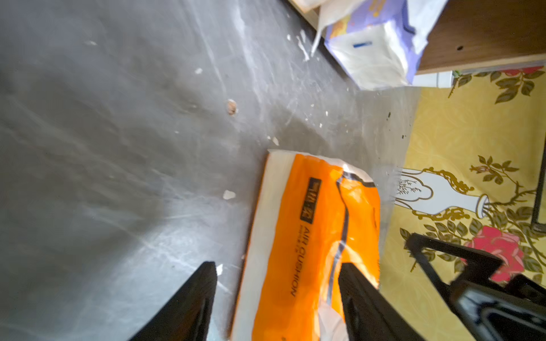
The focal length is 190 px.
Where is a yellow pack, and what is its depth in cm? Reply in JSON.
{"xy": [315, 226], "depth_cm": 12.0}
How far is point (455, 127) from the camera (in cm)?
62.2
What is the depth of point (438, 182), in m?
0.605
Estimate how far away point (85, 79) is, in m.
0.080
